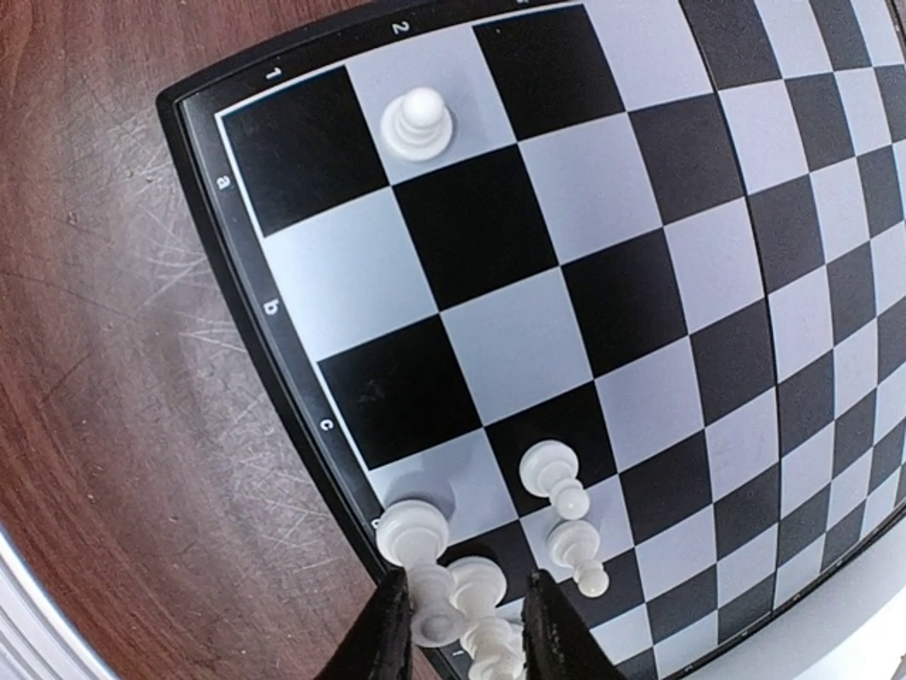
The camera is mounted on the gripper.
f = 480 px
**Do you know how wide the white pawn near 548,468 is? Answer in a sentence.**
I'd estimate 0.5in.

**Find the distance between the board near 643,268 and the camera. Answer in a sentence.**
It's 4.7in away.

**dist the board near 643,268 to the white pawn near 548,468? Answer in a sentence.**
My estimate is 2.3in.

